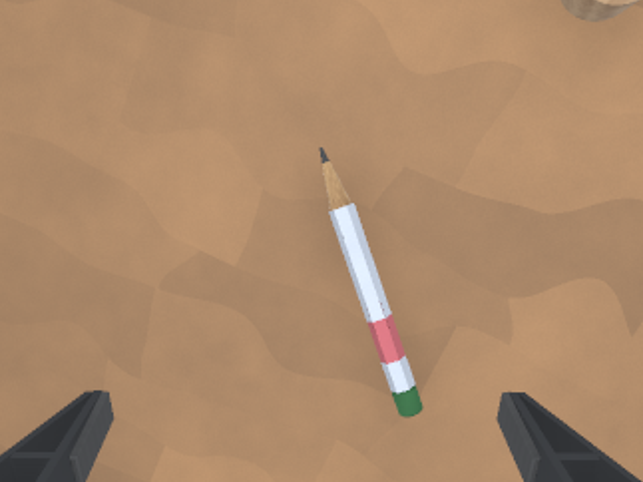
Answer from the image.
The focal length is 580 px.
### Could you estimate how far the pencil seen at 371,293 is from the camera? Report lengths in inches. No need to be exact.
9 in, roughly.

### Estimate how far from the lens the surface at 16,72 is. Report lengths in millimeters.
About 248 mm from the camera.

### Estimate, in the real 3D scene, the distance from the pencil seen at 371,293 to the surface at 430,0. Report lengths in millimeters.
I'd say 111 mm.

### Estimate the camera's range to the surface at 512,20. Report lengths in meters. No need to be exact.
Depth: 0.22 m.

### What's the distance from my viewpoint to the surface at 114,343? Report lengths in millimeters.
258 mm, roughly.

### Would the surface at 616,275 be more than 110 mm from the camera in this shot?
Yes.

